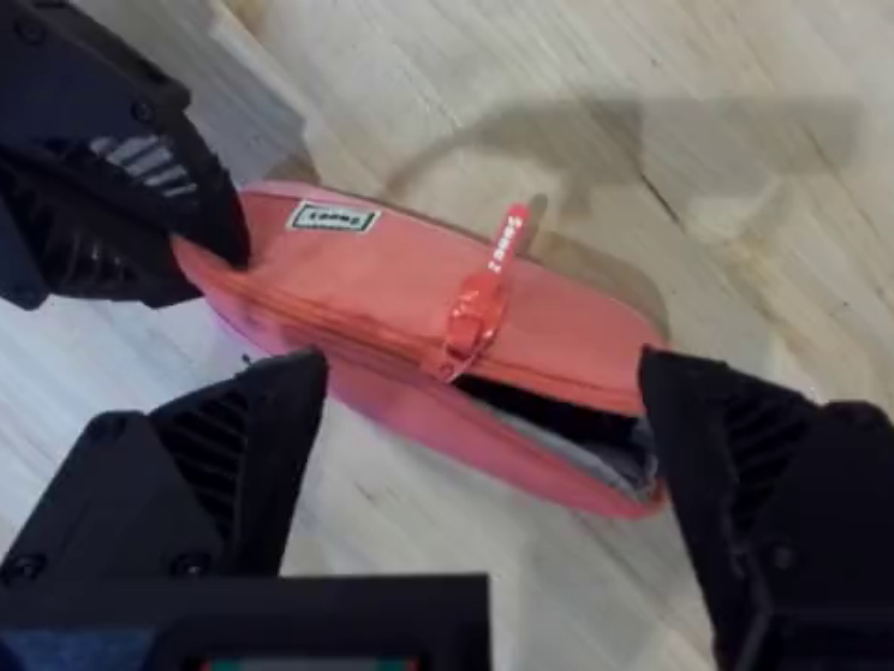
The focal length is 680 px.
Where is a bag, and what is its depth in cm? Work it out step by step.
Position in the image: (481, 351)
Opposite edges: (393, 428), (480, 240)
Span in the image = √((480 - 393)² + (428 - 240)²) = 207 px
Physical span ≈ 8.0 cm
Distance = focal length · physical span / span in the image = 680 · 8.0 / 207 = 26.3 cm
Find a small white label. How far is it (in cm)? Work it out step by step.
Position in the image: (315, 215)
Opposite edges: (294, 214), (375, 221)
Span in the image = √((375 - 294)² + (221 - 214)²) = 81 px
Physical span ≈ 3.3 cm
Distance = focal length · physical span / span in the image = 680 · 3.3 / 81 = 27.7 cm
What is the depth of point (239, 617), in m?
0.096
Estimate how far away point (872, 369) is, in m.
0.324
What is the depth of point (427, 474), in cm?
35.6
